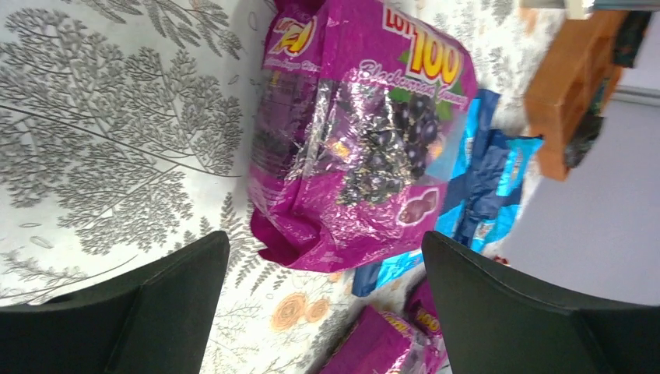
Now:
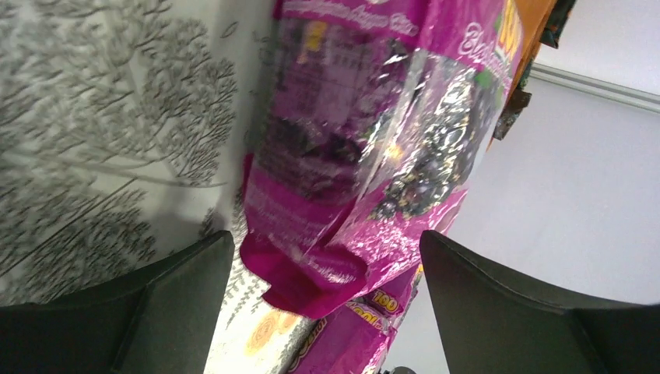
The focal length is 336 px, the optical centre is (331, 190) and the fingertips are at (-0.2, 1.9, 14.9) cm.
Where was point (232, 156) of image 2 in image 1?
[243, 158]
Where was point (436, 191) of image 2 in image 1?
[388, 183]
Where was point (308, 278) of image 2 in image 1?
[284, 240]
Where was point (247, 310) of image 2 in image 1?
[269, 285]
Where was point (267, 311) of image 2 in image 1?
[290, 292]
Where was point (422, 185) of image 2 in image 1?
[374, 177]
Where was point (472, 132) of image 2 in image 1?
[405, 135]
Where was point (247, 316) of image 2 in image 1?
[269, 290]
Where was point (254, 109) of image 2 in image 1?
[257, 127]
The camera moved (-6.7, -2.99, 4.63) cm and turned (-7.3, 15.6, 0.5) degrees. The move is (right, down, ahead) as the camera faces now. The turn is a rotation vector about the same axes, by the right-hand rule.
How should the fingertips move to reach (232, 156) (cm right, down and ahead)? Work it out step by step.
Match in image 1: (243, 158)
Lens distortion: small
Without the rotation = (243, 158) rotated by (7.3, -15.6, -0.5) degrees = (131, 108)
Parallax in x = 131 - 232 = -101 px
Pixels from centre = 131 - 331 = -200 px
Depth = (focal length * move right - pixels from centre * move ahead) / parallax = (336 * (-6.7) - (-200) * 4.63) / (-101) = (-2251.2 - (-926)) / (-101) = -1325.2 / (-101) = 13.1 cm
Right of the camera = (x - centre x) * depth / focal length = (232 - 331) * 13.1 / 336 = -3.9 cm
Down from the camera = (y - centre y) * depth / focal length = (156 - 190) * 13.1 / 336 = -1.3 cm
From the fingertips = (right, down, depth) - fingertips = (-3.9, -1.3, 13.1) - (-0.2, 1.9, 14.9) = (-3.7, -3.2, -1.8) cm
Would the fingertips close on that exact spot? no
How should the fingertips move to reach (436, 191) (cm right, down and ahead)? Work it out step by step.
Match in image 1: (388, 183)
Lens distortion: small
Without the rotation = (388, 183) rotated by (7.3, -15.6, -0.5) degrees = (296, 140)
Parallax in x = 296 - 436 = -140 px
Pixels from centre = 296 - 331 = -35 px
Depth = (focal length * move right - pixels from centre * move ahead) / parallax = (336 * (-6.7) - (-35) * 4.63) / (-140) = (-2251.2 - (-162.05)) / (-140) = -2089.15 / (-140) = 14.9 cm
Right of the camera = (x - centre x) * depth / focal length = (436 - 331) * 14.9 / 336 = 4.7 cm
Down from the camera = (y - centre y) * depth / focal length = (191 - 190) * 14.9 / 336 = 0.0 cm
From the fingertips = (right, down, depth) - fingertips = (4.7, 0.0, 14.9) - (-0.2, 1.9, 14.9) = (4.9, -1.9, 0.0) cm
Would the fingertips close on that exact spot? maybe
